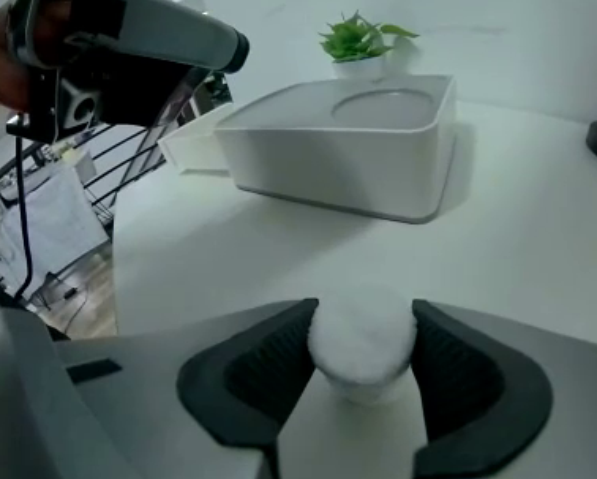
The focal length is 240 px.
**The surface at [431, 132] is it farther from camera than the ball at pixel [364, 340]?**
Yep.

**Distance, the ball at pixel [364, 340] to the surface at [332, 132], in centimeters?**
About 14.5 centimeters.

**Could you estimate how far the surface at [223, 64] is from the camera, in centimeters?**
About 10.6 centimeters.

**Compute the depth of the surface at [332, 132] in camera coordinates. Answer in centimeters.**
About 16.8 centimeters.

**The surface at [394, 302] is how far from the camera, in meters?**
About 0.093 meters.

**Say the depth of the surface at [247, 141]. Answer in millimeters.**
About 238 millimeters.

